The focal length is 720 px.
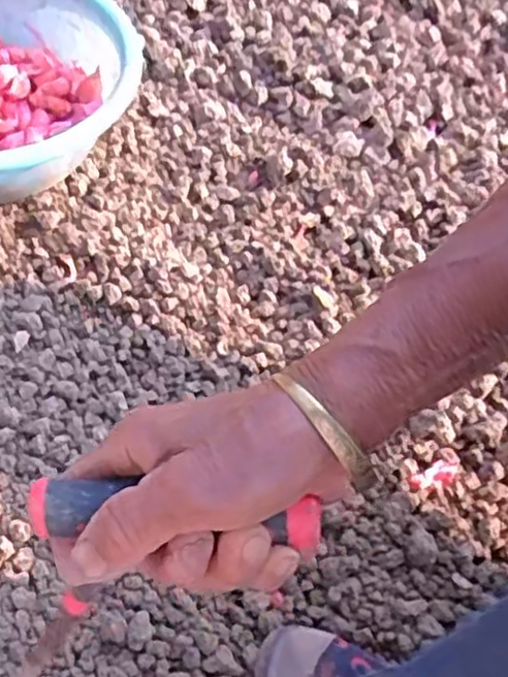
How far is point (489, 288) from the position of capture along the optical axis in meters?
0.29

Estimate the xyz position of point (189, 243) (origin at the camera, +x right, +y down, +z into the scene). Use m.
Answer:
(-0.069, -0.095, 0.732)

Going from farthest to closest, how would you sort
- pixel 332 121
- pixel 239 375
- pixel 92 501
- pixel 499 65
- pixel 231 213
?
pixel 499 65 → pixel 332 121 → pixel 231 213 → pixel 239 375 → pixel 92 501

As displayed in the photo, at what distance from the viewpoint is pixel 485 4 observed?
1130 mm

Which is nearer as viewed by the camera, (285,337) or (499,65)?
(285,337)

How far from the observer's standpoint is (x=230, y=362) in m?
0.64

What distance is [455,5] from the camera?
1106mm

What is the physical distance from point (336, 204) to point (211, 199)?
5.11 inches

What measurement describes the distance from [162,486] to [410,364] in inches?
4.09

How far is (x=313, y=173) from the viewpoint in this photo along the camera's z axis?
81.4cm

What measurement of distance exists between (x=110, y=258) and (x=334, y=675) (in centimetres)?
40.5

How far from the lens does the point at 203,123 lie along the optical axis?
0.84m

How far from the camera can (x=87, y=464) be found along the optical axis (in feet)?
0.99

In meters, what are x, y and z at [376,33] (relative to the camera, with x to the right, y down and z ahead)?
(0.152, -0.402, 1.020)

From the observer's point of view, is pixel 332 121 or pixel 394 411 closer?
pixel 394 411

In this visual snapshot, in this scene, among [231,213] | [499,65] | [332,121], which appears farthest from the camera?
[499,65]

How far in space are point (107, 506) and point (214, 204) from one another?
539mm

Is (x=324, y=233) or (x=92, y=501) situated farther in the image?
(x=324, y=233)

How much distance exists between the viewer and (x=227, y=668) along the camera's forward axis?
1.545 feet

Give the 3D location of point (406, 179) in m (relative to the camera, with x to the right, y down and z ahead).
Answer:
(0.156, -0.171, 0.836)

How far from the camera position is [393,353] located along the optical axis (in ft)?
0.93

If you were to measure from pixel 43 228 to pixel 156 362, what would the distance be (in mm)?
190

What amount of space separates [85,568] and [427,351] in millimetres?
156
